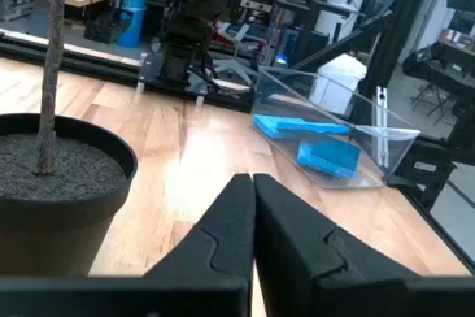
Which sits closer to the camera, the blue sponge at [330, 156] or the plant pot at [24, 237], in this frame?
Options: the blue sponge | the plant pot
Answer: the plant pot
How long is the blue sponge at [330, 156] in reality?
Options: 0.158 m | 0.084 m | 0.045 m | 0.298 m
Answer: 0.084 m
